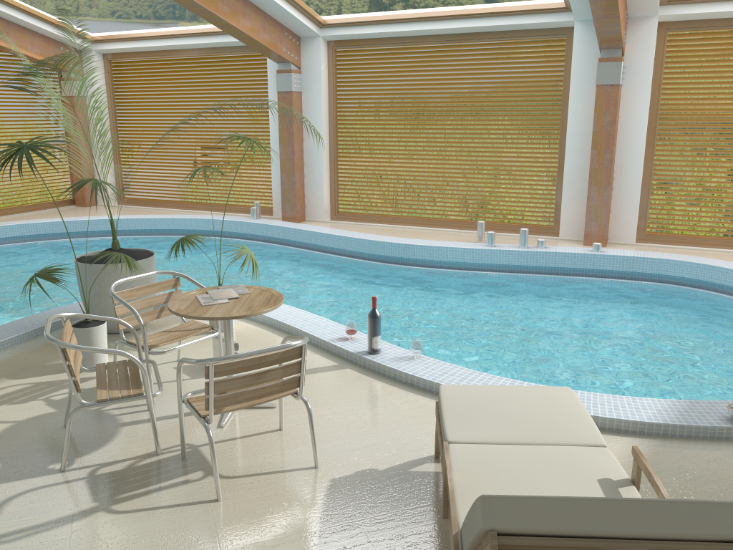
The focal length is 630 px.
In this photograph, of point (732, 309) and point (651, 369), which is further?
point (732, 309)

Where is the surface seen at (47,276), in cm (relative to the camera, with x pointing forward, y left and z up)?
(446, 224, -1)

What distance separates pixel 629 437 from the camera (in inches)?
145

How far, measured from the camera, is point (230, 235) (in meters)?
11.1

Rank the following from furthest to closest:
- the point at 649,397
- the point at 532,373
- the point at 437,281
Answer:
1. the point at 437,281
2. the point at 532,373
3. the point at 649,397

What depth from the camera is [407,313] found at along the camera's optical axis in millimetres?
6852

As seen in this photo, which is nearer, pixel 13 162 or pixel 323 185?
pixel 13 162

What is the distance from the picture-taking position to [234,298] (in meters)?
3.94

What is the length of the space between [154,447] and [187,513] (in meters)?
0.71

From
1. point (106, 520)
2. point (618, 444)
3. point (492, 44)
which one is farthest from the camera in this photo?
point (492, 44)

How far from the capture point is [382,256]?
919cm

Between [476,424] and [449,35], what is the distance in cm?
805

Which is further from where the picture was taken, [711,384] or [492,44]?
[492,44]

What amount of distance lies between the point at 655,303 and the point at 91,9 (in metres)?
16.0

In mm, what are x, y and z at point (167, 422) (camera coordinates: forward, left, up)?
(3889, 1221, -906)

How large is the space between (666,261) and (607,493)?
20.5 ft

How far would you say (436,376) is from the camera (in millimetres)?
4360

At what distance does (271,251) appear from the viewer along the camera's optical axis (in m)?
9.95

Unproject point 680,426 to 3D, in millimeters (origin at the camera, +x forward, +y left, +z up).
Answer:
(3674, -1817, -876)

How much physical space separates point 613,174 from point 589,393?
5700 mm

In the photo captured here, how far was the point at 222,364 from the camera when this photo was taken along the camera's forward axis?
120 inches

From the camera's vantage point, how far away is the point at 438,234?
9917 millimetres

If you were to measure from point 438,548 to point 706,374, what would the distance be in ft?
11.6
